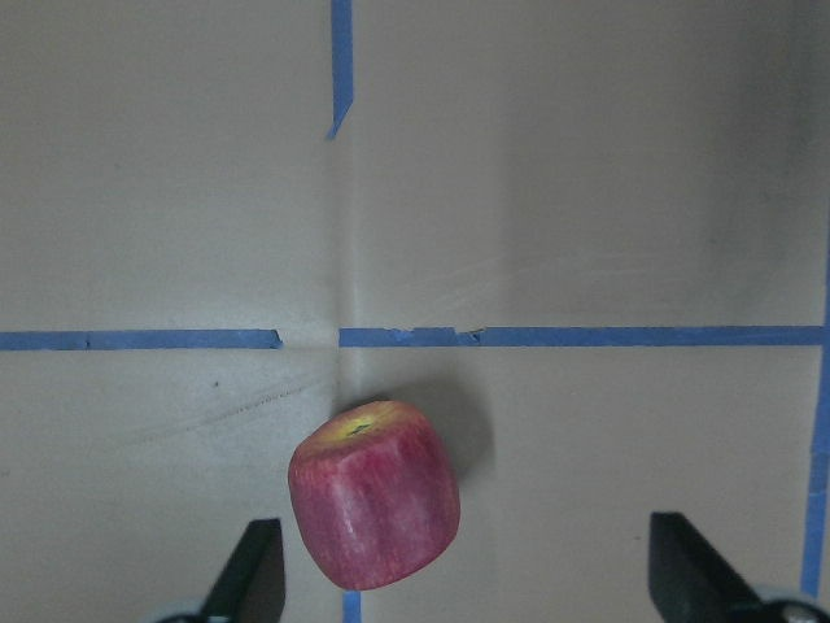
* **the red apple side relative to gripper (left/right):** Left
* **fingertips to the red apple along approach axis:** 92 millimeters
